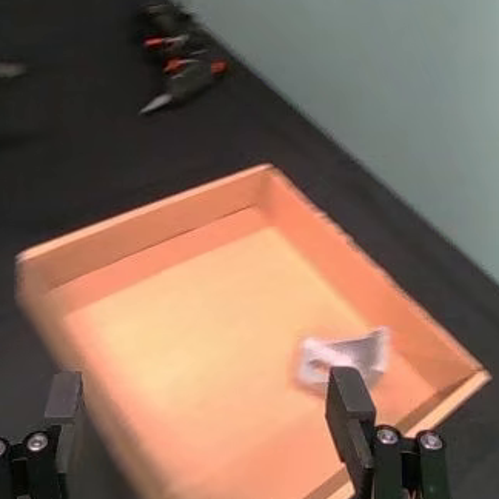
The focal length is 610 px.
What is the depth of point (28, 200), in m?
0.435
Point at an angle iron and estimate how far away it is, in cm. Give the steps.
Position in the image: (342, 353)
Edges: (296, 367), (386, 357)
Size in the image = sqrt((386 - 296)^2 + (367 - 357)^2) = 91 px
Actual size: about 5.6 cm
Distance from the camera = focal length * actual size / size in the image = 610 * 5.6 / 91 = 37.5 cm
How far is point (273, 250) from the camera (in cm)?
44.6
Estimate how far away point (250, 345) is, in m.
0.381
